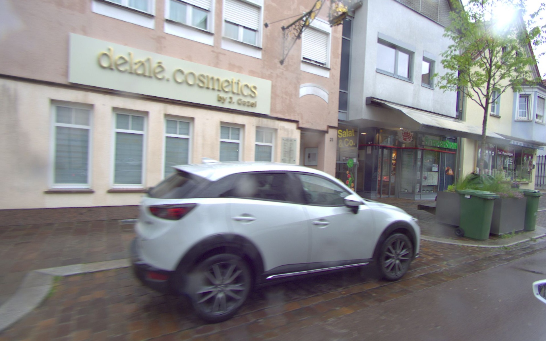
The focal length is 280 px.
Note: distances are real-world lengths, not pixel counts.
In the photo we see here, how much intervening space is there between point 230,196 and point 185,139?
5259 millimetres

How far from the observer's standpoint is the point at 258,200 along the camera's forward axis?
9.62ft

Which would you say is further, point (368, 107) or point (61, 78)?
point (368, 107)

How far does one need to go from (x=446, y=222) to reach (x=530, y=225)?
8.27 ft

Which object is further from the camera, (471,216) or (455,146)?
(455,146)

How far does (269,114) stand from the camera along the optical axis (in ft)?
28.4

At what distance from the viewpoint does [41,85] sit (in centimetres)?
575

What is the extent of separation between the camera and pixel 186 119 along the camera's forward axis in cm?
751

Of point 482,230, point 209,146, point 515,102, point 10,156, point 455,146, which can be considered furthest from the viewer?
point 515,102

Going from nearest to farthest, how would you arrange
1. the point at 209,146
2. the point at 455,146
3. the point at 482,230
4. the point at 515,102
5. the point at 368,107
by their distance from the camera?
the point at 482,230 → the point at 209,146 → the point at 368,107 → the point at 455,146 → the point at 515,102

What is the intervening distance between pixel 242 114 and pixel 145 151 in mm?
2814

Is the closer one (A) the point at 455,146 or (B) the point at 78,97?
(B) the point at 78,97

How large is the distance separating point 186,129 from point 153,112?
944 millimetres

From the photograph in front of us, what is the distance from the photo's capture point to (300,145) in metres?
11.0

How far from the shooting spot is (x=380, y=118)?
10.6 meters

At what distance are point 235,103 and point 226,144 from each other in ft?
3.75

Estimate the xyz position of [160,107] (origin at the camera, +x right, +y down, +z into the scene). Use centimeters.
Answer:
(-286, -157, 700)

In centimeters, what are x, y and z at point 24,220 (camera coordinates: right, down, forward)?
(-511, 95, 571)

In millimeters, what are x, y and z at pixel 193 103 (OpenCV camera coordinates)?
(-2171, -1766, 7427)

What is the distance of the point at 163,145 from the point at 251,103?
9.01ft

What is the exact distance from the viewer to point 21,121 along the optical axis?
563 centimetres

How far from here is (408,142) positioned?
1288 centimetres

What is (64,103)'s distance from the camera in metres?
6.14
